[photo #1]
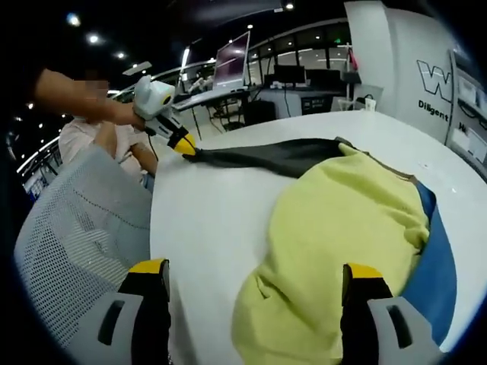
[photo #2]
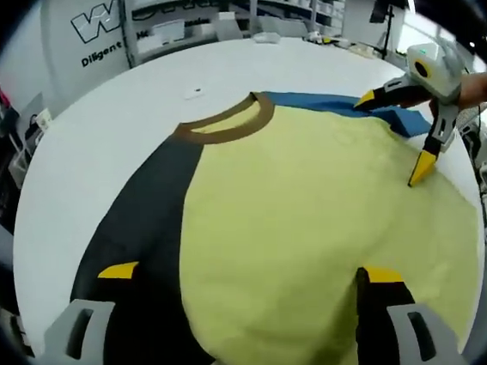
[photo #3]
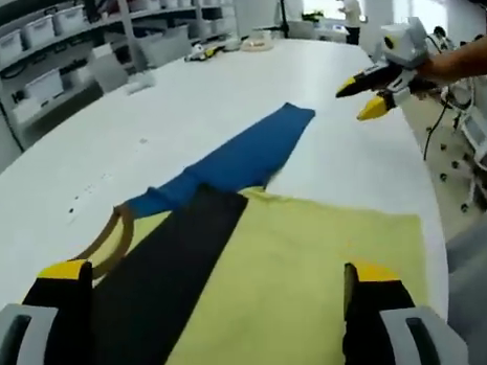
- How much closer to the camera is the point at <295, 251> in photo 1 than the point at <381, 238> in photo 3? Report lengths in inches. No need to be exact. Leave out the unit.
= 4
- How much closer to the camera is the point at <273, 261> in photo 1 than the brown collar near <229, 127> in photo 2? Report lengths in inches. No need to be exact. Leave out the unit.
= 3
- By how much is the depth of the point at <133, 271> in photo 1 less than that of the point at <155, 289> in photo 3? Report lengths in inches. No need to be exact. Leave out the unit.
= 6
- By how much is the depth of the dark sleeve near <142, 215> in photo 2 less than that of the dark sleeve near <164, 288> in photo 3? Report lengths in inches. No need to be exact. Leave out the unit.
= 3
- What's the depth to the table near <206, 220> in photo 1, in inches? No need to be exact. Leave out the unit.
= 8
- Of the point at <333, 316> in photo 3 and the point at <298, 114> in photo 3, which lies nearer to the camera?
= point at <333, 316> in photo 3
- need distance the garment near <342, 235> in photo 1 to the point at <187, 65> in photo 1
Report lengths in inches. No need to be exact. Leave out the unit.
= 249
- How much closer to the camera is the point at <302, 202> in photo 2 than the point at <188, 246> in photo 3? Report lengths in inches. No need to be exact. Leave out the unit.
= 5
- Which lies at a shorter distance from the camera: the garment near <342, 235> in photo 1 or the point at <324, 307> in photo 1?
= point at <324, 307> in photo 1
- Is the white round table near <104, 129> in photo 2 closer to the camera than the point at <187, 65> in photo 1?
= Yep
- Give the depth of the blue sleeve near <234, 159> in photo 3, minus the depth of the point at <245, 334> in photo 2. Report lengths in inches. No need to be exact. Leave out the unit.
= 12
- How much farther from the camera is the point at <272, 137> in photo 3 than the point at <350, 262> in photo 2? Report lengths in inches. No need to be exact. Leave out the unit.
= 12
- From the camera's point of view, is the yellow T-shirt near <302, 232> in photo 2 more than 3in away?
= Yep
